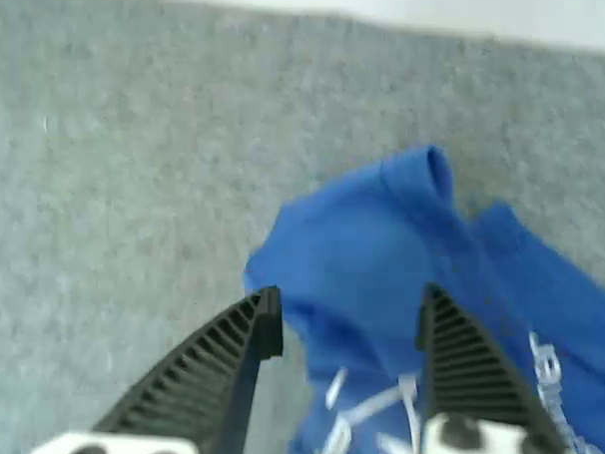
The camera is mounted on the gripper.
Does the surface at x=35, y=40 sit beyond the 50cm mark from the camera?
no
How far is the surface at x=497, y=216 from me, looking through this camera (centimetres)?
It's 26.2cm away.
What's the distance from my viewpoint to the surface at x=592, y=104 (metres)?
Somewhere near 0.294m.
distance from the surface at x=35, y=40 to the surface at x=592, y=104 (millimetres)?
I'd say 392mm.
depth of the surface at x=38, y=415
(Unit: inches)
It's about 10.3in away.
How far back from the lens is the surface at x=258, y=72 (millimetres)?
That's 315mm.
